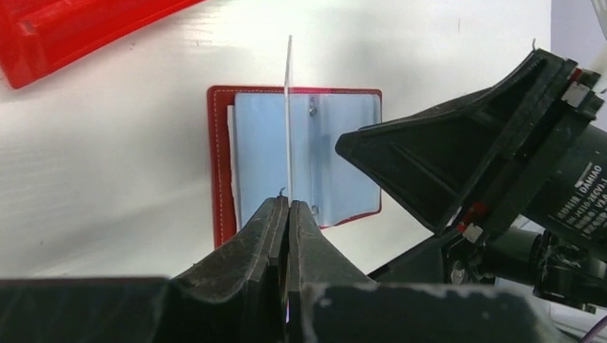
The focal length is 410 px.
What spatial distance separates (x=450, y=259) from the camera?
443 mm

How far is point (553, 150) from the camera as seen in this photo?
18.1cm

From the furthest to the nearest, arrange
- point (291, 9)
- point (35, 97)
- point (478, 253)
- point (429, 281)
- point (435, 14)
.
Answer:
point (478, 253), point (429, 281), point (435, 14), point (291, 9), point (35, 97)

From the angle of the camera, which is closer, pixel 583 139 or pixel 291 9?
pixel 583 139

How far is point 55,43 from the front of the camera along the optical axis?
145mm

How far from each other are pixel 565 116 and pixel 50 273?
0.789 ft

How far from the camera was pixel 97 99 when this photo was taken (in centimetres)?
19.2

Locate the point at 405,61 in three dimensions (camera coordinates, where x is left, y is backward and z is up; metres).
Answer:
(-0.091, -0.362, 0.098)

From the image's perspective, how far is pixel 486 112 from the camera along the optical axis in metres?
0.20

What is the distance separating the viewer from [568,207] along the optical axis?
0.635 ft

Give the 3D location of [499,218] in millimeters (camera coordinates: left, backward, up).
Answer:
(-96, -199, -23)

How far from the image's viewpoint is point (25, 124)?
6.85 inches

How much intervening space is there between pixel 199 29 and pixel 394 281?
0.28 m

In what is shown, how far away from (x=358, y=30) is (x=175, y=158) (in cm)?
17.8

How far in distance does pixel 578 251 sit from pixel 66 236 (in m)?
0.44

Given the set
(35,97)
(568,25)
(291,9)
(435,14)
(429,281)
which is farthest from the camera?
(568,25)

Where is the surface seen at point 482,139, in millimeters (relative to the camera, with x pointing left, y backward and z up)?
(-89, -203, 16)

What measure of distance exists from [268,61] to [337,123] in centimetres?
7.3

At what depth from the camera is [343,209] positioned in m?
0.31

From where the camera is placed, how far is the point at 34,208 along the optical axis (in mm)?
179

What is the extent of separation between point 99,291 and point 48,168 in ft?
0.58

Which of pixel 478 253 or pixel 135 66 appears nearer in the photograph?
pixel 135 66

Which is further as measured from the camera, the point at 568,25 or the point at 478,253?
the point at 568,25
